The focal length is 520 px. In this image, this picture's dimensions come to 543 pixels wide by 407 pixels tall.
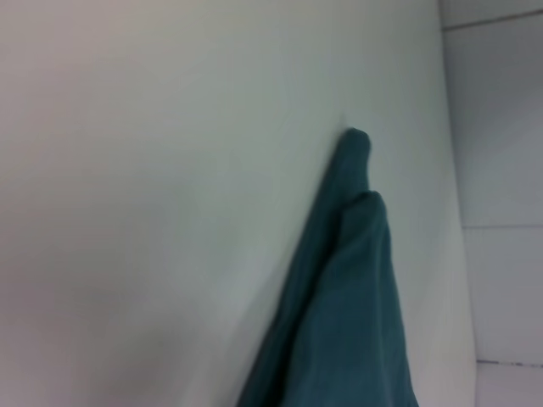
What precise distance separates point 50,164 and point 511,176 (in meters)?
0.97

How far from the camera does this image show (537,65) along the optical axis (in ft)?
2.78

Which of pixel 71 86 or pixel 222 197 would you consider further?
pixel 222 197

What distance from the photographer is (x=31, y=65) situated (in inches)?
4.85

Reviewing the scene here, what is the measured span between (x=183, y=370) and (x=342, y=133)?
225 mm

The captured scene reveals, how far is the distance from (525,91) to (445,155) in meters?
0.17

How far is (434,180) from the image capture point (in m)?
0.74

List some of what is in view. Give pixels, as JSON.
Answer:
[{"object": "shirt", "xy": [355, 322]}]

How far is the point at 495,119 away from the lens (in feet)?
2.99

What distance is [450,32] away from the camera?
0.88 metres

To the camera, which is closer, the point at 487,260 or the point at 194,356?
the point at 194,356

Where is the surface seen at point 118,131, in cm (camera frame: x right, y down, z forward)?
(-4.2, -2.2, 14.9)

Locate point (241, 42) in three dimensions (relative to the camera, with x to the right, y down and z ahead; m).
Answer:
(-0.010, -0.071, 0.223)

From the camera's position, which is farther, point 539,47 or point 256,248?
point 539,47

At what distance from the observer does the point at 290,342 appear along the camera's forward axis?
0.789 ft

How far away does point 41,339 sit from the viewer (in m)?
0.12

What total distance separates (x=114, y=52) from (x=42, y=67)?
2.8 centimetres

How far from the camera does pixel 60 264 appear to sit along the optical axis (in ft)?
0.42
